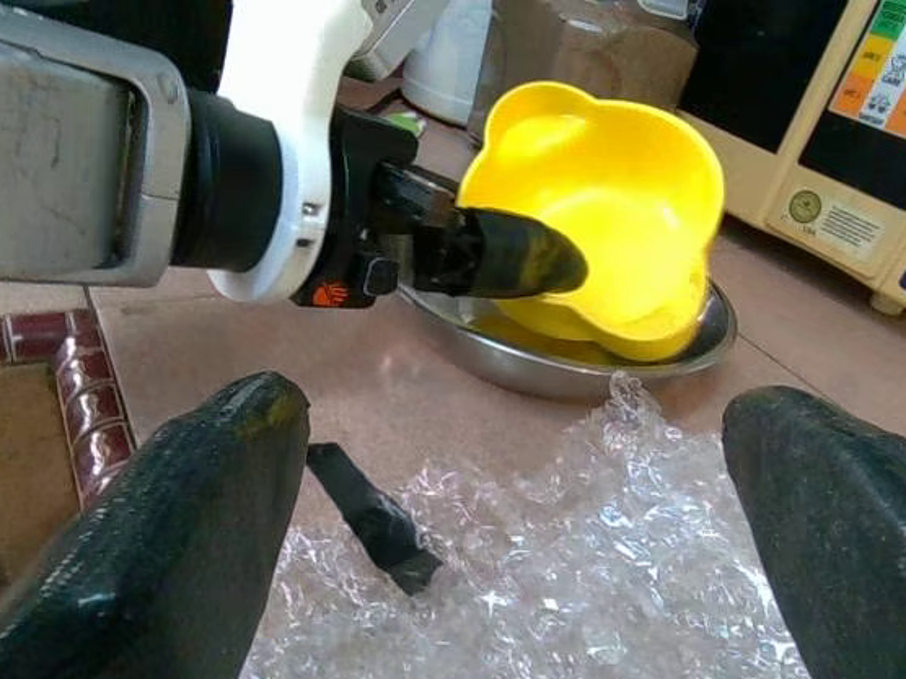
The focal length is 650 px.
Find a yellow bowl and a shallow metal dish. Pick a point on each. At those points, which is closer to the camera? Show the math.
Yellow bowl: pixel (616, 175), depth: about 29.3 cm
Shallow metal dish: pixel (525, 370), depth: about 24.2 cm
Compare the depths: 24.2 < 29.3
Closer: shallow metal dish
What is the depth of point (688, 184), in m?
0.272
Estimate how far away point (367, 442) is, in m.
0.220
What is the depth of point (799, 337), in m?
0.358
